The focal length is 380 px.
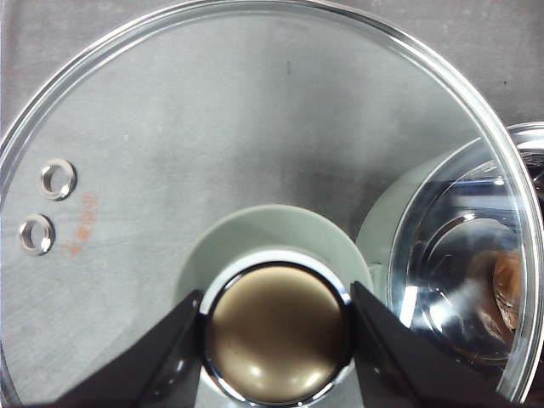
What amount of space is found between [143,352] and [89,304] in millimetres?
360

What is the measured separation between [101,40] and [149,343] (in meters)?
0.120

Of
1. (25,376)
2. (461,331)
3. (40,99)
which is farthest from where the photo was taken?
(25,376)

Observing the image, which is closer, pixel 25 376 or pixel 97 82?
pixel 25 376

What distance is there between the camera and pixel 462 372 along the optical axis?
0.250 ft

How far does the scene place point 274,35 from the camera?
442mm

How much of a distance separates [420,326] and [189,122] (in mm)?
313

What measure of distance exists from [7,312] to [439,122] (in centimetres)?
49.4

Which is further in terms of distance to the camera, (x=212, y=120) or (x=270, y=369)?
(x=212, y=120)

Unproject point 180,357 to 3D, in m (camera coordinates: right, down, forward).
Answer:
(-0.025, 0.038, 0.095)

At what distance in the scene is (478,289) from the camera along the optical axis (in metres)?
0.364

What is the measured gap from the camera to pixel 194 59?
0.439 m

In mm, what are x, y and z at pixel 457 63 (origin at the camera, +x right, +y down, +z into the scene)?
(194, -155, 431)

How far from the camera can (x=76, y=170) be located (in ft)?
1.379

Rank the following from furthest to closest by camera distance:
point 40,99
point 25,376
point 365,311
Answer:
point 25,376
point 40,99
point 365,311

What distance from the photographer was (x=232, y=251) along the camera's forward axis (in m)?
0.121

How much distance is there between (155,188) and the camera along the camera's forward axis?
416mm

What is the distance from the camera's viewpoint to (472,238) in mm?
360

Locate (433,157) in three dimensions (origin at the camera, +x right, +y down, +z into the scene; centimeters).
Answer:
(16.2, -4.9, 41.6)

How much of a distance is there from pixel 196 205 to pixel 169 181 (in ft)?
0.131

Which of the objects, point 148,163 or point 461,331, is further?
point 148,163

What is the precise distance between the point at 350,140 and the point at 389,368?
0.352 metres

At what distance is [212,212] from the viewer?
0.411 m
